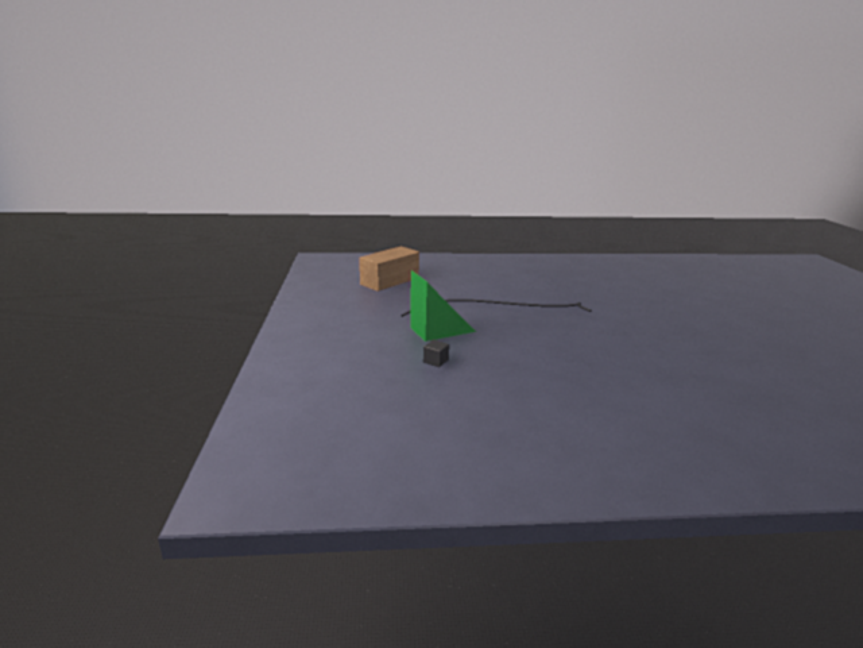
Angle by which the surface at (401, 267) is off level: 90 degrees
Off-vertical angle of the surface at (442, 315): 0 degrees
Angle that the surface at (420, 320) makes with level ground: 90 degrees
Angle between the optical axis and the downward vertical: 66 degrees
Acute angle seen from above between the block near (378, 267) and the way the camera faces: 42 degrees
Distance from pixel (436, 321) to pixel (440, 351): 9.9 cm
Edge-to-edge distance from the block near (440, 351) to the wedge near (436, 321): 5.3 cm
